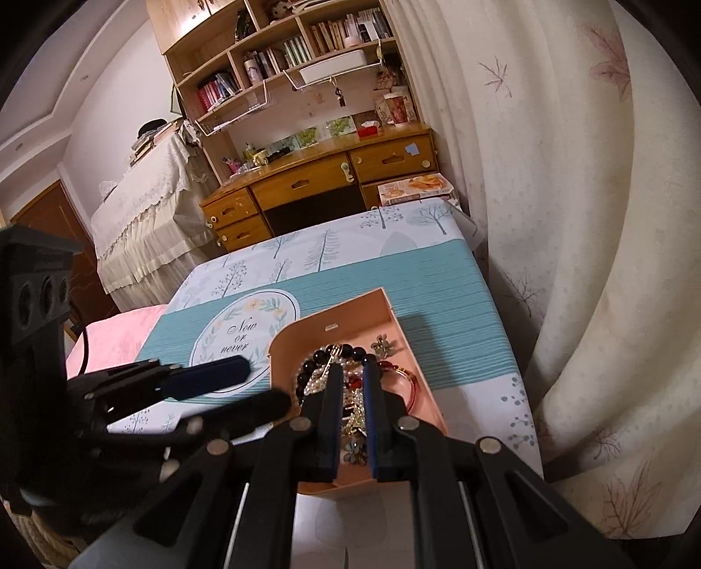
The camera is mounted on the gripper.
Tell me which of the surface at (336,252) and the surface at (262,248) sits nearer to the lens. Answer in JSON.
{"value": "surface at (336,252)"}

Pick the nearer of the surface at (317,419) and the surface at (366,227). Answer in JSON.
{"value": "surface at (317,419)"}

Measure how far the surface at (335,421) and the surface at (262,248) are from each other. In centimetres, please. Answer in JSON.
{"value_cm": 55.7}

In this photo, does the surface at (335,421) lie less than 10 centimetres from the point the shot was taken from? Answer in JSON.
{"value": true}

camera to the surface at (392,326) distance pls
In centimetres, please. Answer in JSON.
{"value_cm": 28.8}

